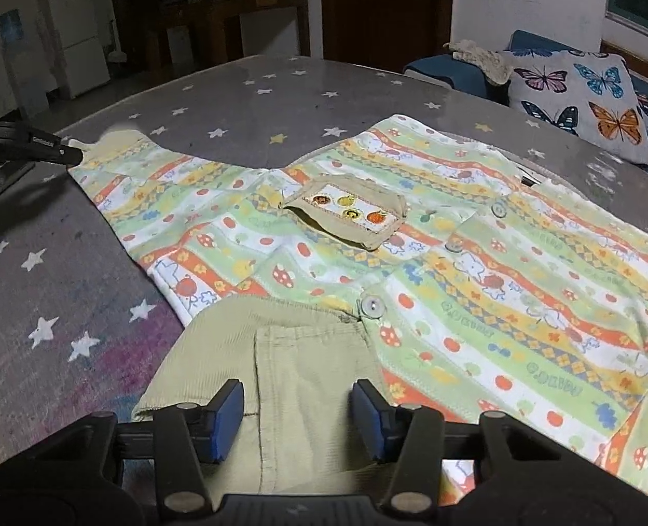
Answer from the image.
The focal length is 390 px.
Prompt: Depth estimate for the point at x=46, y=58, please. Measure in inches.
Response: roughly 115.0 inches

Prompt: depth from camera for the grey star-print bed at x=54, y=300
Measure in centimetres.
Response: roughly 22.0 centimetres

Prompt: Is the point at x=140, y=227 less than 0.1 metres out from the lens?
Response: no

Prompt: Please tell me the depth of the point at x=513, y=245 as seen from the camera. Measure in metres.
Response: roughly 0.261 metres

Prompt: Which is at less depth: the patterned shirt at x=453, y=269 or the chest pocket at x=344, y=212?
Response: the patterned shirt

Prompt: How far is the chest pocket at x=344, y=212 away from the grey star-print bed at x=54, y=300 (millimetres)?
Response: roughly 220 millimetres

